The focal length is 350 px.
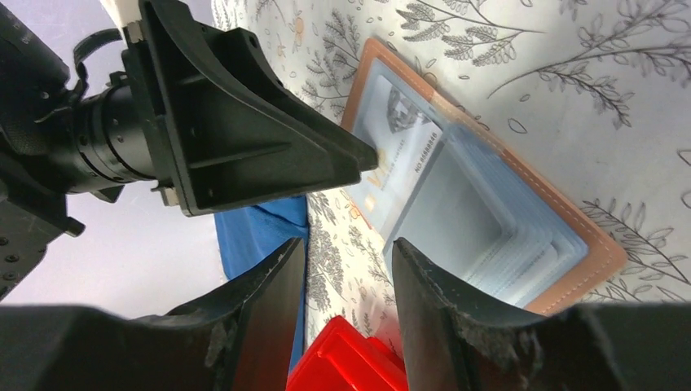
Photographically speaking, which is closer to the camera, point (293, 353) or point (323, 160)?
point (323, 160)

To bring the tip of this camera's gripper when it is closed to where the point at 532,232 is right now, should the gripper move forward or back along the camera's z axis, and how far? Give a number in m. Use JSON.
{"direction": "back", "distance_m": 0.023}

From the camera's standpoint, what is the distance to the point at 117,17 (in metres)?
0.166

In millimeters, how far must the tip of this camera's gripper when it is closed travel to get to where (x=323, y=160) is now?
42

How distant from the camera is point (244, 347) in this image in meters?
0.068

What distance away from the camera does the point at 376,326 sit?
0.269 metres

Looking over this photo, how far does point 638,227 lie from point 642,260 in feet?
0.036

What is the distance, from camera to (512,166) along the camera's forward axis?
0.472ft

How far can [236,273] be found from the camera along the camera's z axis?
1.711ft

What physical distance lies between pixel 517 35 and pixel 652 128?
0.056 m

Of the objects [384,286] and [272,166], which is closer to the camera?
[272,166]

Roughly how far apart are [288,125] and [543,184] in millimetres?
110

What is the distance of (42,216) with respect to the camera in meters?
0.199

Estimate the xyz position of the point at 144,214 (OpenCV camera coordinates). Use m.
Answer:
(-0.345, 0.026, 0.592)

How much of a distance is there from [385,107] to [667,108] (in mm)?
120

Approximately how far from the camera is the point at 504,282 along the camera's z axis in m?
0.141

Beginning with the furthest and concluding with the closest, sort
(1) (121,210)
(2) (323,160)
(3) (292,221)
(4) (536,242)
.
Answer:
1. (1) (121,210)
2. (3) (292,221)
3. (2) (323,160)
4. (4) (536,242)

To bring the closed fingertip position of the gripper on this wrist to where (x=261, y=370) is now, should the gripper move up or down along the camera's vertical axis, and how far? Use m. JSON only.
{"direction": "down", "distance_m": 0.021}

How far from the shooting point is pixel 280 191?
17.1 cm

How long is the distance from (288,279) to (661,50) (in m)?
0.128

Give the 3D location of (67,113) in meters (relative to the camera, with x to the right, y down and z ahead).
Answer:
(-0.159, -0.049, 0.197)

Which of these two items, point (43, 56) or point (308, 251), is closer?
point (43, 56)

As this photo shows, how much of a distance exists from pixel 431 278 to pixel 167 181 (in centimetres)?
14.1

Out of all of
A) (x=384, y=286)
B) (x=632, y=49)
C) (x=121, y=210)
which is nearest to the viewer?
(x=632, y=49)

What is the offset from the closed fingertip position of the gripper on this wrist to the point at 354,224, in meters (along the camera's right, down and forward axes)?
(0.005, 0.000, 0.111)

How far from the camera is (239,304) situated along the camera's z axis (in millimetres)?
78

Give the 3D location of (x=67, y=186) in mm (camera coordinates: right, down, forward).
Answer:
(-176, -8, 218)
